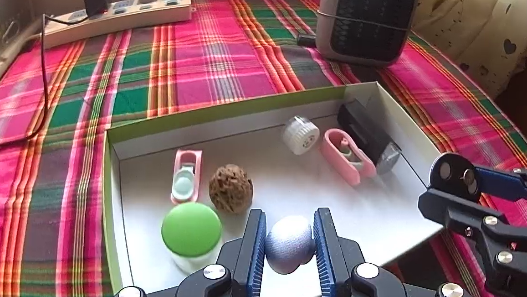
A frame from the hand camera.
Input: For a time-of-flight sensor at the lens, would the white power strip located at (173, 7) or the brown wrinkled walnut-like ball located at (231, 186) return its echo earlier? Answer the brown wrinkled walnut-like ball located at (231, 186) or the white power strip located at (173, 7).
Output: The brown wrinkled walnut-like ball.
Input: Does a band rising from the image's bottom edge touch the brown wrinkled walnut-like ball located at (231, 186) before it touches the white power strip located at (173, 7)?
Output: Yes.
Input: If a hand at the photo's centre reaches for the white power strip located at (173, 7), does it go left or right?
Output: Left.
